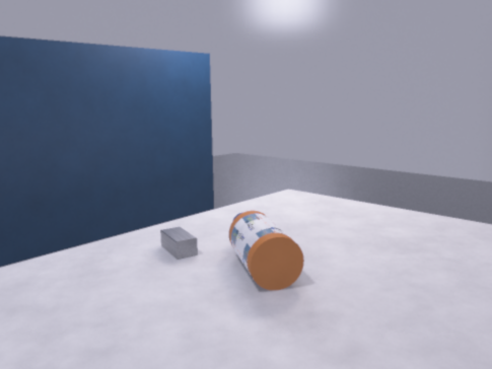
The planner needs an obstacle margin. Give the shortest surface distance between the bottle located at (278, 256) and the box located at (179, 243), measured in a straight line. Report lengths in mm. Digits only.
44
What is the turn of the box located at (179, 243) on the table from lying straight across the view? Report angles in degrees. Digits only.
60
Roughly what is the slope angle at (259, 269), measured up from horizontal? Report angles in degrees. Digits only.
90
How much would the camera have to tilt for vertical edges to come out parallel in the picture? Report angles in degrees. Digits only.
12
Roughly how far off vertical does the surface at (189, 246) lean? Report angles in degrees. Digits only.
0
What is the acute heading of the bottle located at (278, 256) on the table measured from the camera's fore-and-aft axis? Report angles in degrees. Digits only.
14
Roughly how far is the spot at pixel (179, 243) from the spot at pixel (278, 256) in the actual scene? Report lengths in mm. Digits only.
158
